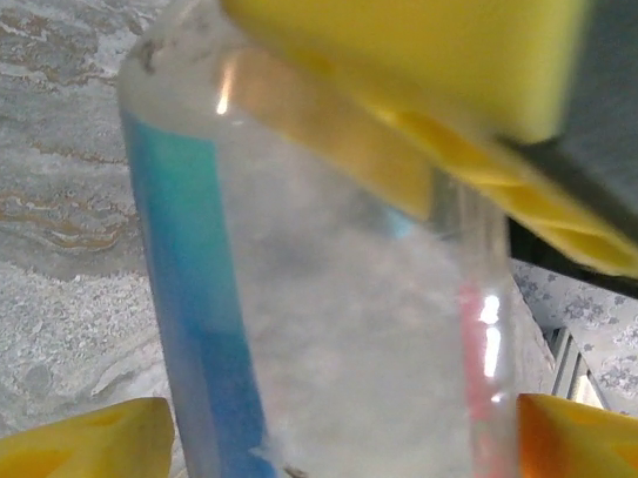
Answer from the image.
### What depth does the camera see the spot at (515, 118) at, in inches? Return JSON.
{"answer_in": 1.3}

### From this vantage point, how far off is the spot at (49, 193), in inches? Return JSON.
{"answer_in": 9.3}

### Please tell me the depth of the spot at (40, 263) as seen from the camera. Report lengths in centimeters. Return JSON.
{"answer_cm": 22.2}

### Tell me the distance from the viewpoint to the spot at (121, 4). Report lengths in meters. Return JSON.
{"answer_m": 0.309}

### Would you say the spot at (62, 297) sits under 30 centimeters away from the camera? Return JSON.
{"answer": true}

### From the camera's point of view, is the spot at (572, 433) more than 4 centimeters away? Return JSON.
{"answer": true}

